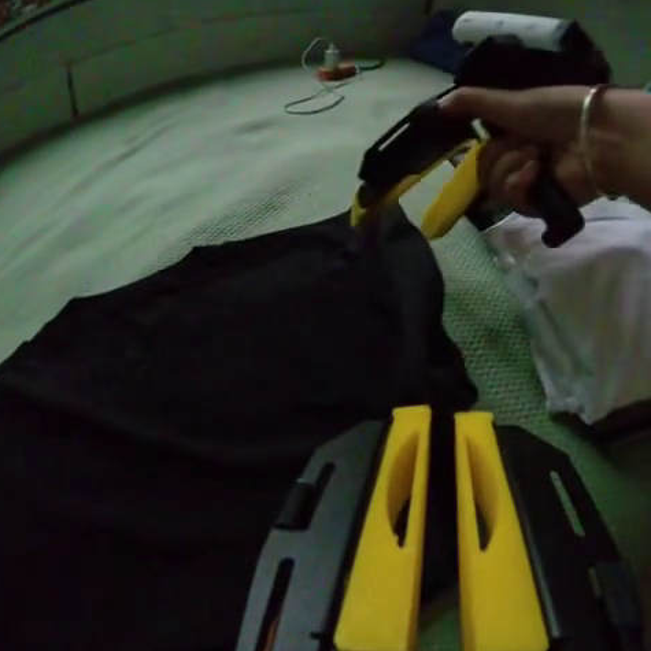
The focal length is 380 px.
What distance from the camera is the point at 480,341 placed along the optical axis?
0.426m

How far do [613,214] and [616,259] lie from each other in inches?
3.22

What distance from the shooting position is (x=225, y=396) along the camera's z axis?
1.341 ft

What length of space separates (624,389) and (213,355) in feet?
1.465

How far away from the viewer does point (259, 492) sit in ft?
1.095

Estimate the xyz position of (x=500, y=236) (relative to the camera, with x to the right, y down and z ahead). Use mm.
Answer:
(189, -109, 406)

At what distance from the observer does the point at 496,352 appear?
1.354 feet

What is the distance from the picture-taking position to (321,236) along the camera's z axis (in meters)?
0.564

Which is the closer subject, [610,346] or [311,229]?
[610,346]

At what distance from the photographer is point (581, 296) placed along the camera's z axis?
320 mm

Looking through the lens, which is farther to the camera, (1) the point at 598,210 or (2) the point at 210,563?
(1) the point at 598,210

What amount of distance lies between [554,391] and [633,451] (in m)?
0.129

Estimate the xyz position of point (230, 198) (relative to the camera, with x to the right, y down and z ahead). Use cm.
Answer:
(-17.6, -23.0, 69.9)

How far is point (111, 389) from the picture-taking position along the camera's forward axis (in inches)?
16.94

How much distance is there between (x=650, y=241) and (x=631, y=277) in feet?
0.231

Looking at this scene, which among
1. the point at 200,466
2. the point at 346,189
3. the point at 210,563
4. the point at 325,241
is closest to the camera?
the point at 210,563

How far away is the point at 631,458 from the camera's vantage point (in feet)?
1.006

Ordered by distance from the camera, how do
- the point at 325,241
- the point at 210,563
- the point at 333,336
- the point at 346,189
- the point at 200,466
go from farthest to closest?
1. the point at 346,189
2. the point at 325,241
3. the point at 333,336
4. the point at 200,466
5. the point at 210,563

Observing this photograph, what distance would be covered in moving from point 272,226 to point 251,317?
20.1 centimetres

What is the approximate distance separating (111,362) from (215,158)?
57.7 cm

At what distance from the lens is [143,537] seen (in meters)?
0.320

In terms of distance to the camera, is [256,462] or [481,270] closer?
[256,462]

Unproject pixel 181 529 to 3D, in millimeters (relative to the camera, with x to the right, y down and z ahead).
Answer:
(-146, 176, 323)
